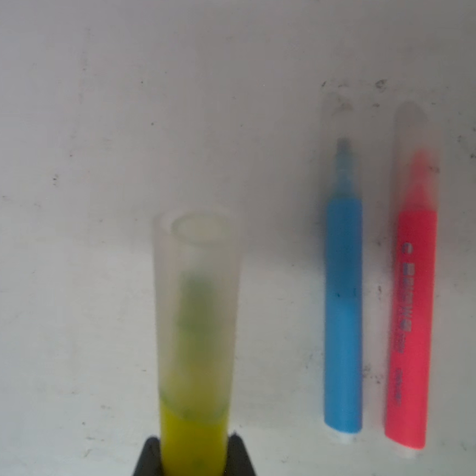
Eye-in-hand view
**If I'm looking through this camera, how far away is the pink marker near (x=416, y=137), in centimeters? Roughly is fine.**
17 centimeters

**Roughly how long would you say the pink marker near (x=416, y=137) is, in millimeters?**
140 millimeters

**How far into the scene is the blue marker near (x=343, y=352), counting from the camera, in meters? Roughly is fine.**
0.16 meters

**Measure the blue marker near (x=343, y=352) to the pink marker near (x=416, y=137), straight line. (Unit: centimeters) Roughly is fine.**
10 centimeters

